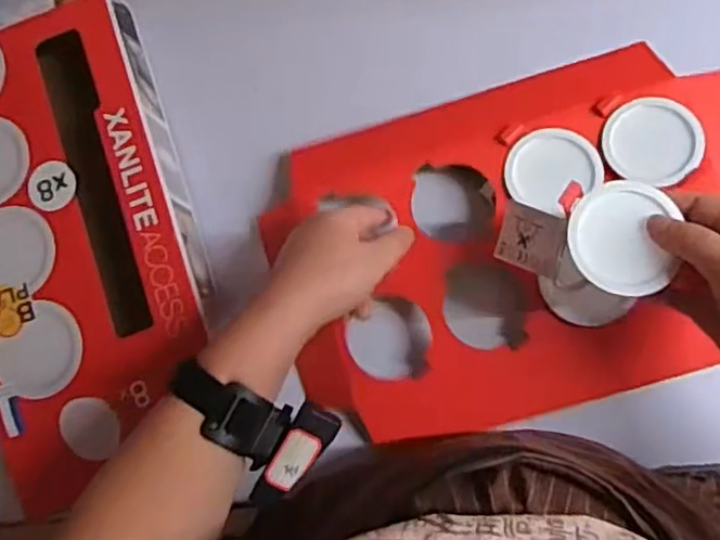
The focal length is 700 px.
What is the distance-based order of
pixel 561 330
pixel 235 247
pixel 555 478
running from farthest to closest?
pixel 235 247 > pixel 561 330 > pixel 555 478

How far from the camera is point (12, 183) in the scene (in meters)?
0.572

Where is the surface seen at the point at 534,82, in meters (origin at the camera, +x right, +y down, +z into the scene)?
(0.138, -0.148, 0.548)

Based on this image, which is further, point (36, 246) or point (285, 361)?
point (36, 246)

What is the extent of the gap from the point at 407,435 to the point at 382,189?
0.191m

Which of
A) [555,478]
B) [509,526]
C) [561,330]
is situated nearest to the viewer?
[509,526]

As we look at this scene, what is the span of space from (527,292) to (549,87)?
0.538 ft

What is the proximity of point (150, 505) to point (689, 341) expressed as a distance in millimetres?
364

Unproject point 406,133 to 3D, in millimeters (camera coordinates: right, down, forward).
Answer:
(37, -107, 550)

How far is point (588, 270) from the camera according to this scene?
0.424 metres

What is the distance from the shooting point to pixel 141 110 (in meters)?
0.559

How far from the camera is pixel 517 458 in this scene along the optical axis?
1.344 feet

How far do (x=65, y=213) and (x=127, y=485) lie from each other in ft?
0.815

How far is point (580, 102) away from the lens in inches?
21.03

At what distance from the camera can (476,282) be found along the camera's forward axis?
529mm

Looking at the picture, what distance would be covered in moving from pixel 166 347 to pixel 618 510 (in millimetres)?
329

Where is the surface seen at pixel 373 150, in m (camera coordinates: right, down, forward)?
(0.011, -0.095, 0.552)

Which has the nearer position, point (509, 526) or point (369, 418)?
point (509, 526)

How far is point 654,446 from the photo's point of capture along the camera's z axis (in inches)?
19.97

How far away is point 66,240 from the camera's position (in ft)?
1.822

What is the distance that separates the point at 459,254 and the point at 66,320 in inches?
11.93

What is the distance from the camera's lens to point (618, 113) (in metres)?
0.526
